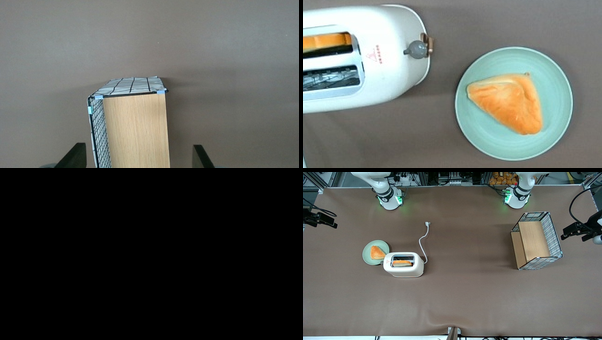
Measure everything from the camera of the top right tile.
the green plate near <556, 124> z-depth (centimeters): 61.2
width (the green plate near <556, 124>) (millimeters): 202
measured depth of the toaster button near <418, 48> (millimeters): 451
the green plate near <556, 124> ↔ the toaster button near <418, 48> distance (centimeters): 28.0
